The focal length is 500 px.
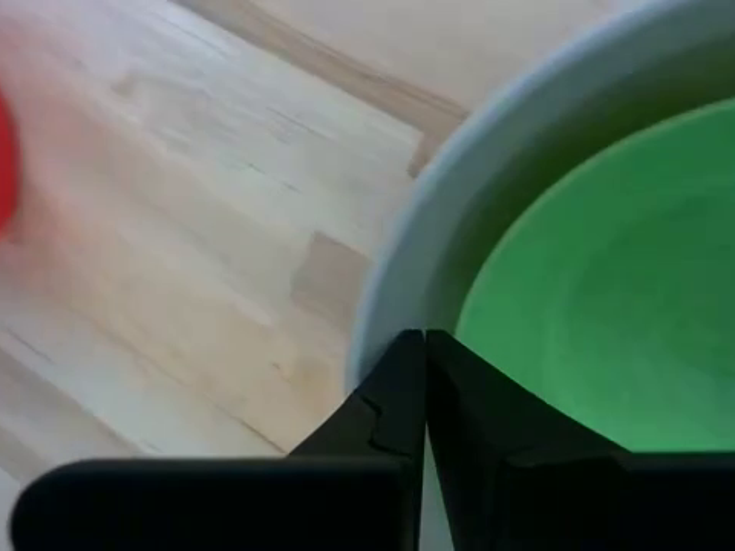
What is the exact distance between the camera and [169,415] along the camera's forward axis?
0.210 metres

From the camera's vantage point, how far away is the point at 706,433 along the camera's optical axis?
0.131 m

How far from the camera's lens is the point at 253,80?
6.30 inches

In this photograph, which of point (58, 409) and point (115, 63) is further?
point (58, 409)

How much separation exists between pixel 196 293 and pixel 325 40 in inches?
3.97

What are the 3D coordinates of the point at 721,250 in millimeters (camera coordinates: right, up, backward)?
(90, 6, -122)

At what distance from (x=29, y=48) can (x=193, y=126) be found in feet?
0.251

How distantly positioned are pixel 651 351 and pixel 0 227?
246 mm

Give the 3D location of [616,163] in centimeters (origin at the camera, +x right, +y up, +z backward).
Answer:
(6.1, 2.7, -11.9)

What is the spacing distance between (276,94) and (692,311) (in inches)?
5.37

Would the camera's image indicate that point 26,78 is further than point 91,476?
Yes

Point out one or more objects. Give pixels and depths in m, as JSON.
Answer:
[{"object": "green bowl", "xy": [663, 276], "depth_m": 0.128}]

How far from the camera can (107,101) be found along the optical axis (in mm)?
182

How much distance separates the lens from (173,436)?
0.212m

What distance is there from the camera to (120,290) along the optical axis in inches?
7.97

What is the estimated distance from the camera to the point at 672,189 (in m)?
0.119

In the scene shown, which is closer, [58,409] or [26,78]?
[26,78]

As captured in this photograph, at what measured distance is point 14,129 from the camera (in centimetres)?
20.1
